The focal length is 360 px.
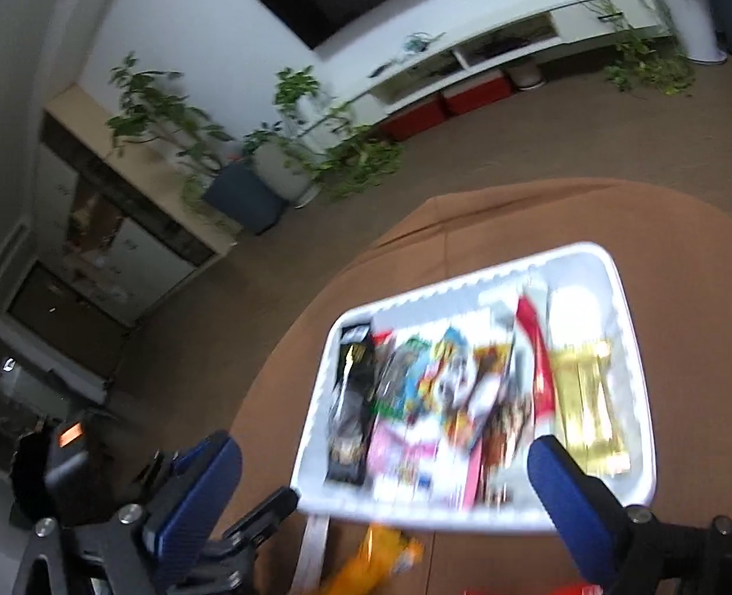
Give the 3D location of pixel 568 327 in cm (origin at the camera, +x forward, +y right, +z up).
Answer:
(21.9, 14.1, -1.8)

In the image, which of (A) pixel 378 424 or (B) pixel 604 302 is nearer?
(B) pixel 604 302

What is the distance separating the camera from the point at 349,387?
11.27 inches

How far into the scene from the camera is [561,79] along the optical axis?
1308 mm

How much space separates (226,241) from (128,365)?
1.974 m

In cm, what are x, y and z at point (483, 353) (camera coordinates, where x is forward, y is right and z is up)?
(21.7, 7.5, -3.5)

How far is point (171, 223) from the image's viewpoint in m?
2.501

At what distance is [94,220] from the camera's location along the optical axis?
8.147 feet

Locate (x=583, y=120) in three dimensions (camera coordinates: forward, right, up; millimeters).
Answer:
(1064, 819, 715)

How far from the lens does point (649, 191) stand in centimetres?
22.9

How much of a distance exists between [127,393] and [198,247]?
1538mm

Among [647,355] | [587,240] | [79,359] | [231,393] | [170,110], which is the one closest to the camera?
[647,355]

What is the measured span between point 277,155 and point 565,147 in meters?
1.506

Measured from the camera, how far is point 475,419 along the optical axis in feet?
0.651

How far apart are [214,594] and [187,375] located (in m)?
2.034

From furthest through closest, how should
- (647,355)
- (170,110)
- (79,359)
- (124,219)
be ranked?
(79,359)
(124,219)
(170,110)
(647,355)

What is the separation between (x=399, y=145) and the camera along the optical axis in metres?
1.835

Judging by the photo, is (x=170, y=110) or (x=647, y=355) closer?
(x=647, y=355)

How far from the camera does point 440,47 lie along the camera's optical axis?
132.5cm

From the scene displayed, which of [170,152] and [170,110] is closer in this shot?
[170,110]

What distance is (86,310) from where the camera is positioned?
3.275 m

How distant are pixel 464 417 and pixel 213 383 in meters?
1.664

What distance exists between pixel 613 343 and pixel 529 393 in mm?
61
